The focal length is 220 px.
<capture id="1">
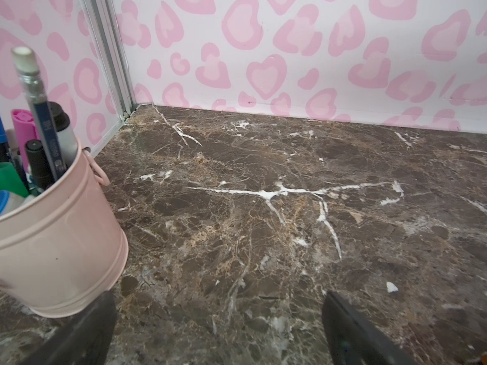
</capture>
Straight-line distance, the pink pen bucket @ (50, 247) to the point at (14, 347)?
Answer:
I'd say 10.2 cm.
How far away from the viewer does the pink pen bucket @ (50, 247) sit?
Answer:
That's 11.8 cm.
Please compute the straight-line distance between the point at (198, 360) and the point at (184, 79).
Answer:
Best guess: 42.4 cm.
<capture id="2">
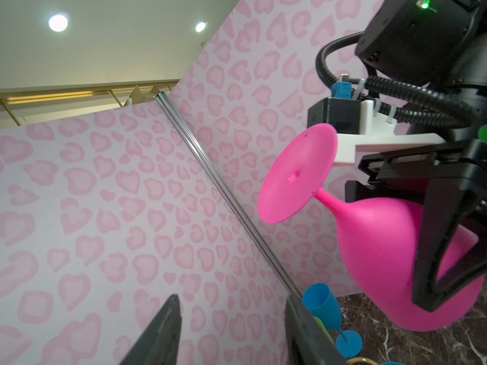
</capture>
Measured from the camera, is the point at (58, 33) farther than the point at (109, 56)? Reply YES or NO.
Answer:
NO
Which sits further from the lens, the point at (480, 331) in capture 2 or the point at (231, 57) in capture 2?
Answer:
Farther: the point at (231, 57) in capture 2
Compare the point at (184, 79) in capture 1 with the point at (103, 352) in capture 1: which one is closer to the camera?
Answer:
Closer: the point at (103, 352) in capture 1
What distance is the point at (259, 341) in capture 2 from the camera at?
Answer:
Looks like 69.7 cm.
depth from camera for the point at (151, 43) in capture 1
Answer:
The point at (151, 43) in capture 1 sits about 38.3 cm away.
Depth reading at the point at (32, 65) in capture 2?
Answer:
The point at (32, 65) in capture 2 sits about 158.6 cm away.
